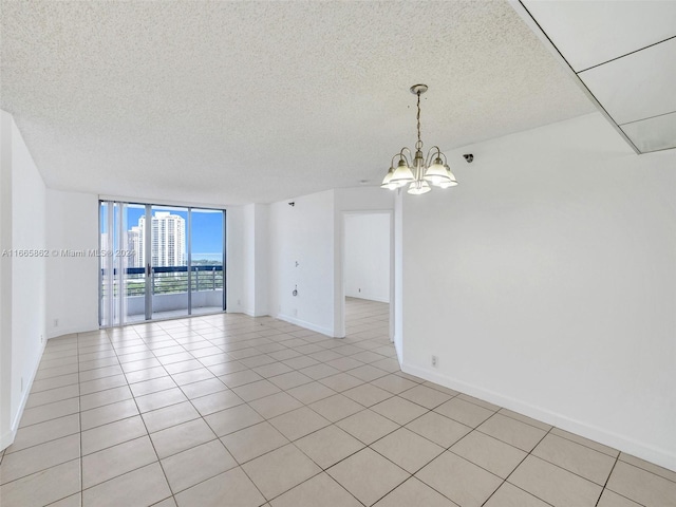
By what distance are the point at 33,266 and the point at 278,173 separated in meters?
3.02

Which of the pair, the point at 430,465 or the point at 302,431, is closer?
the point at 430,465

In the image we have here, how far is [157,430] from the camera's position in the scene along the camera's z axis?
8.50 ft

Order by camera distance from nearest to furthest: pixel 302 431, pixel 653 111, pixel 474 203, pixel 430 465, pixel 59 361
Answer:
pixel 653 111, pixel 430 465, pixel 302 431, pixel 474 203, pixel 59 361

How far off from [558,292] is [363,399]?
2013mm

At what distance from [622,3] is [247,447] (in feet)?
9.94

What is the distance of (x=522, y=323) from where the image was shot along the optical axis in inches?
111

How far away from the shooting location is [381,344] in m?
5.07

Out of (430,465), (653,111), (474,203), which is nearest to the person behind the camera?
(653,111)

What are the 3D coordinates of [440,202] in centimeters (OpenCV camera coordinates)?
(112, -56, 343)

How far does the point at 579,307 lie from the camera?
252 centimetres

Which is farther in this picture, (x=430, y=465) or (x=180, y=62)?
(x=430, y=465)

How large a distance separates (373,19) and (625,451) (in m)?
3.28

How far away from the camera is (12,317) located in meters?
2.46

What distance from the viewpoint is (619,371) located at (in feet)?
7.66

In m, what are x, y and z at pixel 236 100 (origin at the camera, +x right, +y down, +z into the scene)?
(-0.72, -1.08, 2.23)

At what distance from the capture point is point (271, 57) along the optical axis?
1734 millimetres

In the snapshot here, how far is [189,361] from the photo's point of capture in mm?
4215

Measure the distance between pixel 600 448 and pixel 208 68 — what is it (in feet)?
12.3

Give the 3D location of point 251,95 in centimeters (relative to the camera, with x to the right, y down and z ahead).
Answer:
(-59, -108, 216)

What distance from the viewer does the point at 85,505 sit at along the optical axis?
1.81 metres

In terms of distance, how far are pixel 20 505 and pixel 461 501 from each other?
254 centimetres

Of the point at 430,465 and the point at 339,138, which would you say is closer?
the point at 430,465
